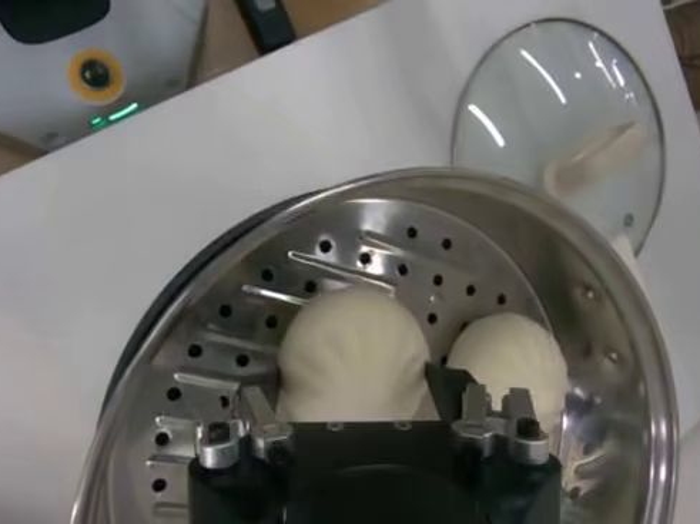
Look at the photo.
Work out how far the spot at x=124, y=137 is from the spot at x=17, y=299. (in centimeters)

14.4 centimetres

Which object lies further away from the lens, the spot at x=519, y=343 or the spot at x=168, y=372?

the spot at x=519, y=343

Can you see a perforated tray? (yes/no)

yes

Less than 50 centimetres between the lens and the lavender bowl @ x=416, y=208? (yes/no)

The camera can't see the lavender bowl from here.

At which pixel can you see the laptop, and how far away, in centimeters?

There isn't a laptop in this view.

